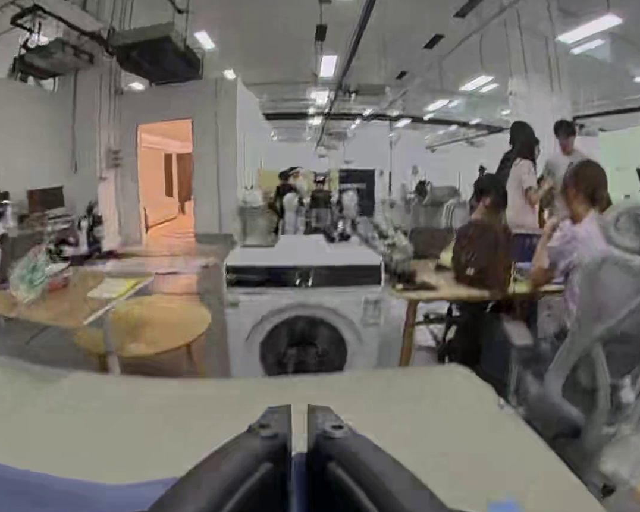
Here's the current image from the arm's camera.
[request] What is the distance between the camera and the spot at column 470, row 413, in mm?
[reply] 761 mm
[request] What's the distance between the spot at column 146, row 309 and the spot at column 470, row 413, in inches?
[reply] 68.7 in
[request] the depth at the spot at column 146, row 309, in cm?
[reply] 178.9 cm
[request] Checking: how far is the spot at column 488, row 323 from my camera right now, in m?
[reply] 1.420 m
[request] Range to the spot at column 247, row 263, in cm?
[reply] 117.9 cm
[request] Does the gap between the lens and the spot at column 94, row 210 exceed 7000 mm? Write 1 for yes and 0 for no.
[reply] 0
